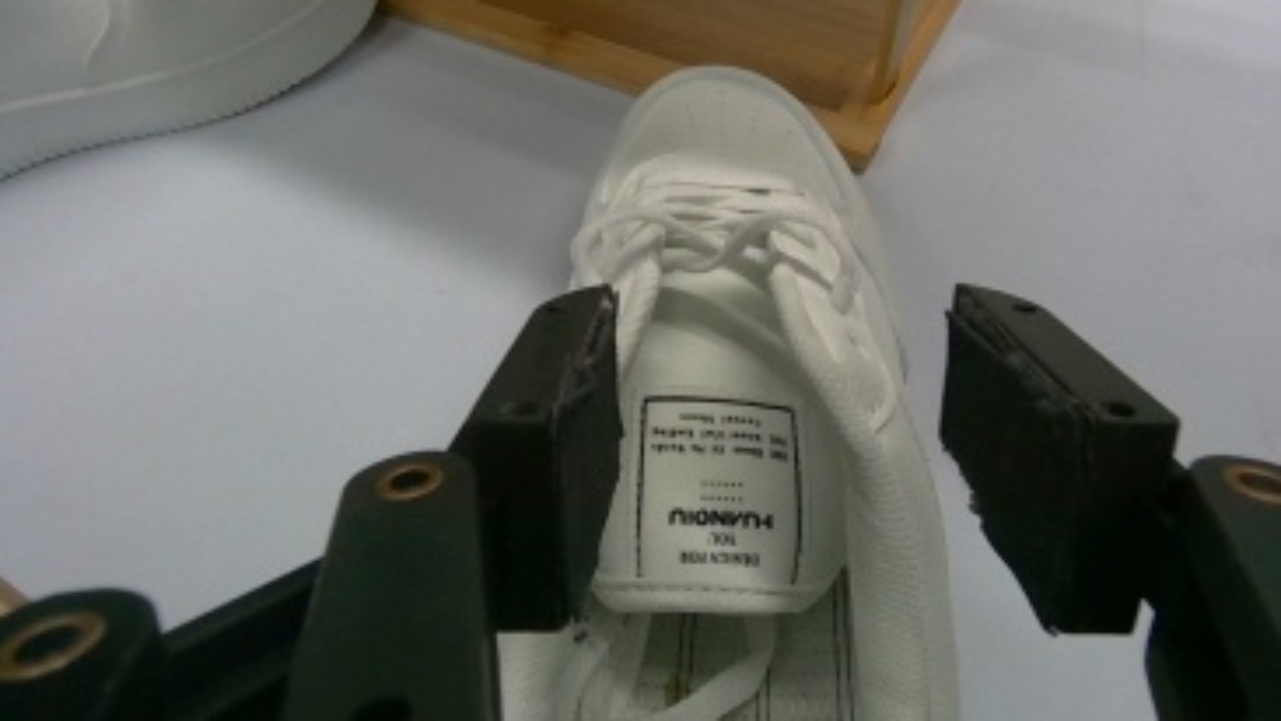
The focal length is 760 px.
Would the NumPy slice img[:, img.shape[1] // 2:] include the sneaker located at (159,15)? no
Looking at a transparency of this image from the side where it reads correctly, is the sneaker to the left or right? left
